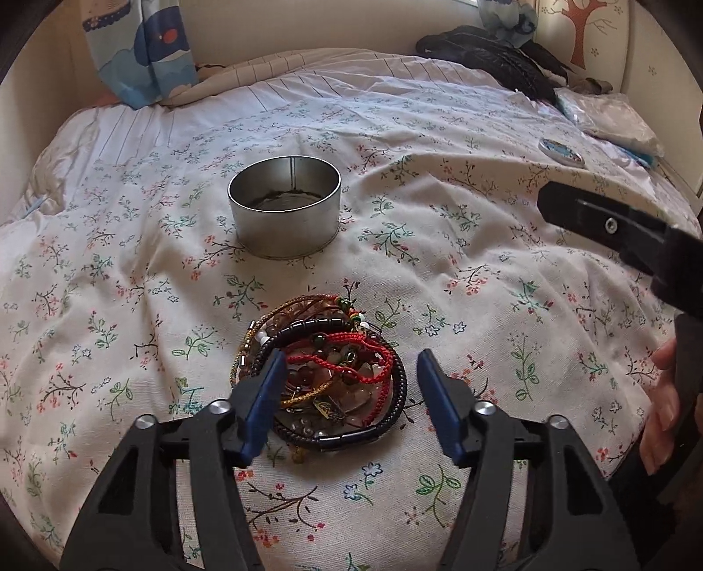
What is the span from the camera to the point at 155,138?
0.45 m

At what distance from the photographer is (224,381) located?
143mm

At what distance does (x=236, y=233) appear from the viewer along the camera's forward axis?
23.9cm

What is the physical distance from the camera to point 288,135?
1.135ft

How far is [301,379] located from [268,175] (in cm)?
20.9

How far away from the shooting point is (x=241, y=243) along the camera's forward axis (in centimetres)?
22.8

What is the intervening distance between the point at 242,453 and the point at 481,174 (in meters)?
0.33

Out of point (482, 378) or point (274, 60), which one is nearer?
point (482, 378)

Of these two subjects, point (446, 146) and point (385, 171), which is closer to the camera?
point (385, 171)

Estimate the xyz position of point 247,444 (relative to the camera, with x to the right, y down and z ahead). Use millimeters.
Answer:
(-30, 46, 65)

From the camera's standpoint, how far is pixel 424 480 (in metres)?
0.10

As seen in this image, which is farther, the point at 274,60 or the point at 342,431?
the point at 274,60

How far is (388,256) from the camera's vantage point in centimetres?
21.7

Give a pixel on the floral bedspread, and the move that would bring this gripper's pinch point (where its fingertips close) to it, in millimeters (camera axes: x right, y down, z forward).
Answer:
(440, 229), offset (83, -87, 102)

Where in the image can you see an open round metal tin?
(284, 207)

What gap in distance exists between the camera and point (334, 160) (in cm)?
30.8

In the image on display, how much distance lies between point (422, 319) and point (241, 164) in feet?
0.96

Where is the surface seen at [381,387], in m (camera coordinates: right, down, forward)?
(0.018, 0.056, 0.141)

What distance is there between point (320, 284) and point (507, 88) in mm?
978
